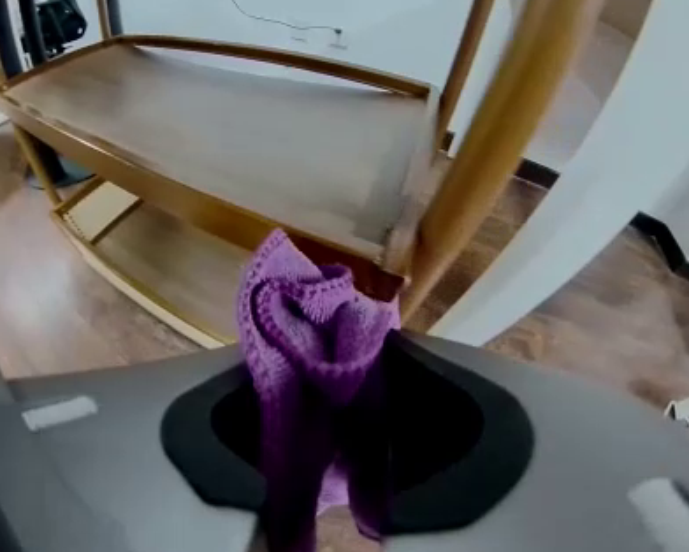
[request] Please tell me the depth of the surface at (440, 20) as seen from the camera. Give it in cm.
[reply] 57.2 cm
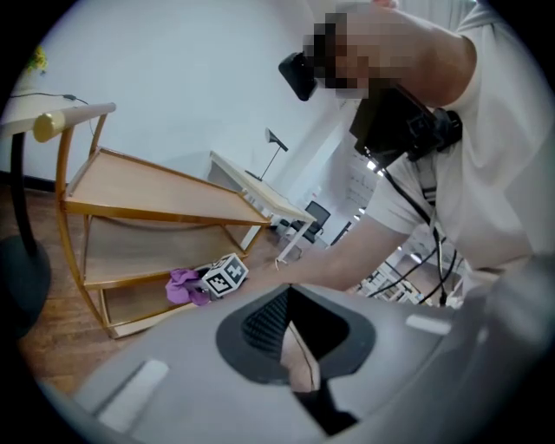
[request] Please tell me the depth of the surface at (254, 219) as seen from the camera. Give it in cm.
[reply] 49.9 cm
